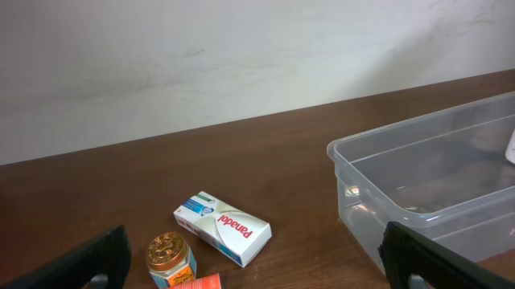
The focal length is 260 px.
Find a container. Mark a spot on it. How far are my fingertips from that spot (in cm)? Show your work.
Where the fingertips would meet: pixel (255, 237), depth ≈ 9.5 cm
Container: pixel (170, 259), depth ≈ 23.8 cm
Forward = object depth − fingertip depth = 23.8 − 9.5 = 14.3 cm
Right of the fingertips ≈ -7.9 cm
Down from the fingertips ≈ 7.1 cm
Straight-line distance = √(forward² + right² + down²) = √(14.3² + (-7.9)² + 7.1²) = 17.8 cm
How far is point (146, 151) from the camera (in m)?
0.551
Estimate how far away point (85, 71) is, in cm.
53.2
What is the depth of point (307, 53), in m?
0.577
